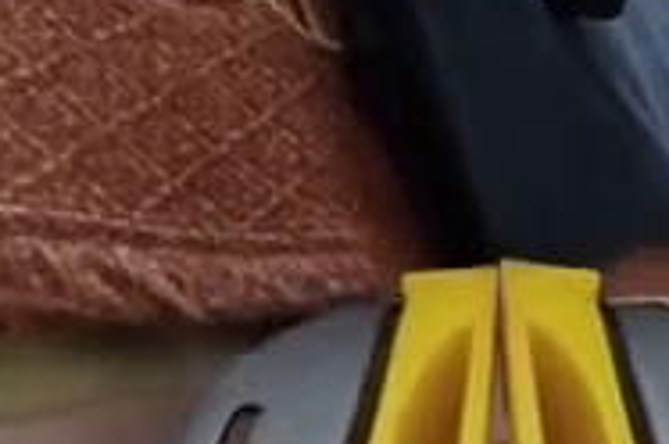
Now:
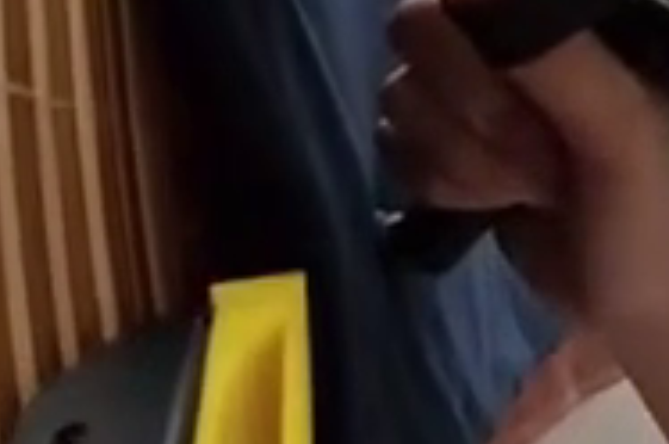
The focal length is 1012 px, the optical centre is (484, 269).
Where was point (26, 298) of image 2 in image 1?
out of view
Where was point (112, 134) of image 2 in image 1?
out of view
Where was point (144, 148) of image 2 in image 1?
out of view
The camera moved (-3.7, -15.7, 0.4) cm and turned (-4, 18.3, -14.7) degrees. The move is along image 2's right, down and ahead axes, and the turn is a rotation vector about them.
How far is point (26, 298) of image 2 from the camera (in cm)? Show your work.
In image 1: out of view, so can't triangulate
Depth ≈ 19.9 cm
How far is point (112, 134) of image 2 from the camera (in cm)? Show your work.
In image 1: out of view, so can't triangulate
Depth ≈ 24.5 cm
